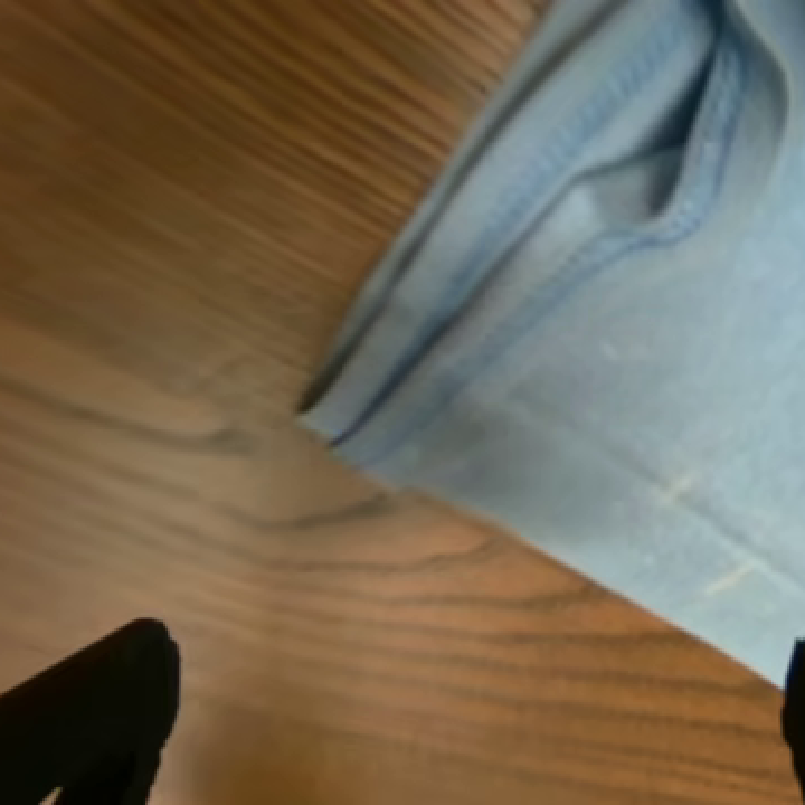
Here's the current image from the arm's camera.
Input: Estimate the vertical offset, in the tool frame, from the end-effector axis to the blue garment seen at (770,332).
Output: 1.3 cm up.
Input: Left or right: which way must the jaws travel to line up with the blue garment seen at (770,332)?
Output: Right.
Input: If we only count the gripper's forward direction, how far is the blue garment seen at (770,332) from the fingertips?
Output: 8.8 cm.
